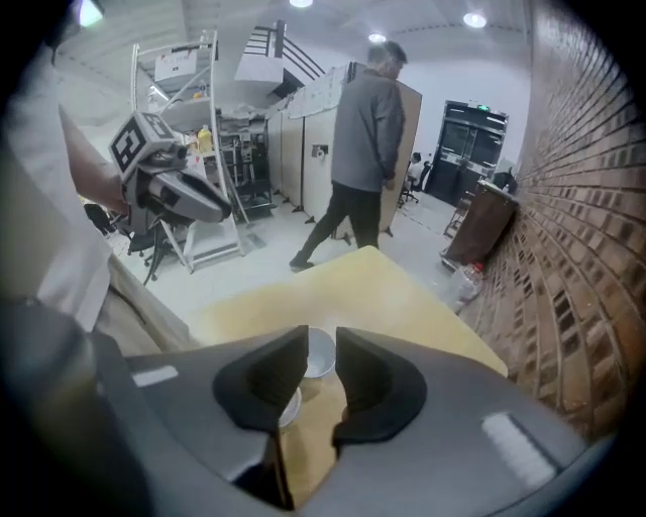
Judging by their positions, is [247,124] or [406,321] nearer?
[406,321]

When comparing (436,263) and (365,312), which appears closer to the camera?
(365,312)

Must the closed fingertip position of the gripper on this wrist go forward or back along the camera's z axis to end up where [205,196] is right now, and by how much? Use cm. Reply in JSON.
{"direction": "forward", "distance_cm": 8.9}

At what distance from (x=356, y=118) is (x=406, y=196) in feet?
11.535

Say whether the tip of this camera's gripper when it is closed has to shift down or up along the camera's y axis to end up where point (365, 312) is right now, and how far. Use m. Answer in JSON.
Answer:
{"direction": "down", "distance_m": 0.095}

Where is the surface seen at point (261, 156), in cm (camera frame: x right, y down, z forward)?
(-149.3, -233.9, 325.0)

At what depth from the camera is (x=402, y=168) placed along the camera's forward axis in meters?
1.554

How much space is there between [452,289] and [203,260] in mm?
2362

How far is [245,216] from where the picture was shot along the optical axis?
1.514 m

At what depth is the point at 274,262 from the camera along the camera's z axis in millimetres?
1504

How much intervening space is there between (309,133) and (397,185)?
1254mm

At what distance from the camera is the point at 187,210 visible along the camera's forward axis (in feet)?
0.497

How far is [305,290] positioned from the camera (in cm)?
38.2

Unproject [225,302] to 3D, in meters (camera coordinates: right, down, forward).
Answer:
(-0.241, 0.128, 0.330)

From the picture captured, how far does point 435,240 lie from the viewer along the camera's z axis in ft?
6.843

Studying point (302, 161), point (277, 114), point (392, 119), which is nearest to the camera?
point (392, 119)

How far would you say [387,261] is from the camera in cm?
49.3

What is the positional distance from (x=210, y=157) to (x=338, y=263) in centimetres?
146.2

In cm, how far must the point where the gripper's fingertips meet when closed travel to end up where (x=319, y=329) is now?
13.3

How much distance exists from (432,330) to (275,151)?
352.0cm

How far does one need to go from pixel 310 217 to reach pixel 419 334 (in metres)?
2.153

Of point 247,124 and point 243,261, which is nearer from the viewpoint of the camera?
point 243,261

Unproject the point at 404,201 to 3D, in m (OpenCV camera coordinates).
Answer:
(2.011, -1.216, 3.383)

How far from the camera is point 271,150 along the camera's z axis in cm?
291.5

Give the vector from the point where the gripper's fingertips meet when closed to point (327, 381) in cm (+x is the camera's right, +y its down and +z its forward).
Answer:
(1.6, 18.2, 11.8)

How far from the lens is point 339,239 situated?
1.883 metres

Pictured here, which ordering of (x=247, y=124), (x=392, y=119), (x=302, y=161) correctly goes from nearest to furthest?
(x=392, y=119) → (x=302, y=161) → (x=247, y=124)
